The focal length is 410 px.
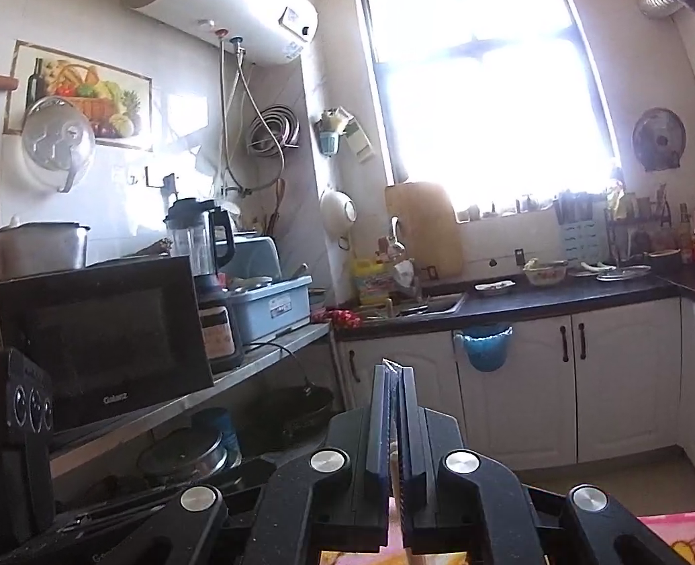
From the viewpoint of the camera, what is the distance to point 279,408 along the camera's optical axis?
4.781 feet

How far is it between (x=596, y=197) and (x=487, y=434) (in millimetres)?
1150

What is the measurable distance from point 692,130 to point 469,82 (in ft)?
3.814

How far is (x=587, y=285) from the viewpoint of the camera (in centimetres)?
133.8

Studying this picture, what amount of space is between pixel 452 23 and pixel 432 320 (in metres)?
1.626

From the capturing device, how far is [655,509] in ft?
2.893

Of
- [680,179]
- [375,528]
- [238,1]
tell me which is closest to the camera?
[375,528]

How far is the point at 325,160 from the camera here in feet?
6.139

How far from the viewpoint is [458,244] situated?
1.867 meters

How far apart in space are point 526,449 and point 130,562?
1.557 meters

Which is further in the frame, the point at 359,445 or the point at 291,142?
the point at 291,142

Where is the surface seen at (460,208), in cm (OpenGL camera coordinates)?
(53.4, 35.3, -189.3)

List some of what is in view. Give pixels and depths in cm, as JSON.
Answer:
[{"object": "microwave", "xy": [101, 341], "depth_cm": 61.5}]

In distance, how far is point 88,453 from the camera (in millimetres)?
561

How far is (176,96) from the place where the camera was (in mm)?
1380

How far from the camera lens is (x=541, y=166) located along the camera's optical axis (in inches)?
68.75

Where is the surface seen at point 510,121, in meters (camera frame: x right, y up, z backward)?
(0.778, 0.788, -1.791)
